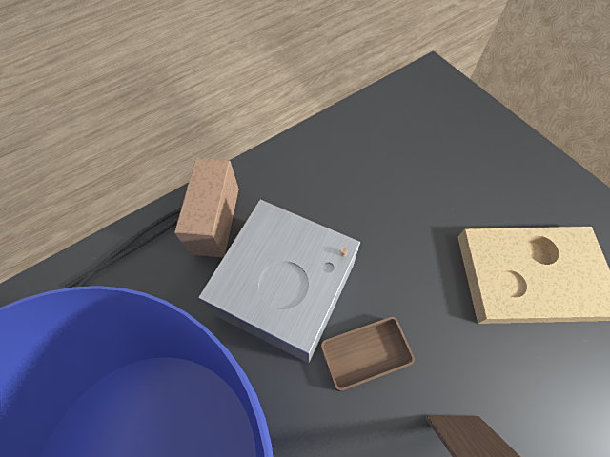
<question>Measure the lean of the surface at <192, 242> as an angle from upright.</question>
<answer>0 degrees</answer>
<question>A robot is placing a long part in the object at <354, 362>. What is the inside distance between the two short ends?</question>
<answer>70 millimetres</answer>
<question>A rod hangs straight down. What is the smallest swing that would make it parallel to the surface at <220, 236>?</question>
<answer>0 degrees</answer>
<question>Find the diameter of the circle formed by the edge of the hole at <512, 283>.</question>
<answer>27 millimetres</answer>
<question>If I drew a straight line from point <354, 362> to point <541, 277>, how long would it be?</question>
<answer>196 millimetres</answer>
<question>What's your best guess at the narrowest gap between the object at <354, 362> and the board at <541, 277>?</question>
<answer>75 millimetres</answer>
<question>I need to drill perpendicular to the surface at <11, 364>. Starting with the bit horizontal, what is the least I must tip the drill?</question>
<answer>7 degrees</answer>
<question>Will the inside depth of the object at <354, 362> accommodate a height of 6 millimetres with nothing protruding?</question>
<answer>Yes</answer>
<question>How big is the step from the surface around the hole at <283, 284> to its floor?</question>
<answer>4 millimetres</answer>
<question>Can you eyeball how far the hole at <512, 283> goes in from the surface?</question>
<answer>4 millimetres</answer>
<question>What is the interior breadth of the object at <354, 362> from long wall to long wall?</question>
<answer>40 millimetres</answer>
